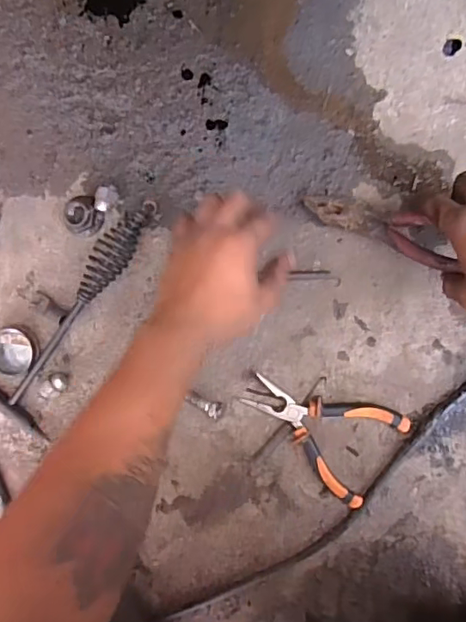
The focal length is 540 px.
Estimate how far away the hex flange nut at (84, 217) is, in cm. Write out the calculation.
Edges: (63, 215), (105, 215)
True span across the line of sight: about 4.2 cm
Span in the image = 105 - 63 = 42 px
Distance = focal length * true span / span in the image = 540 * 4.2 / 42 = 54.0 cm
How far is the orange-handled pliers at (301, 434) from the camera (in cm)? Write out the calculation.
Edges: (240, 396), (414, 428)
True span across the line of sight: about 16.4 cm
Span in the image = sqrt((414 - 240)^2 + (428 - 396)^2) = 177 px
Distance = focal length * true span / span in the image = 540 * 16.4 / 177 = 50.0 cm
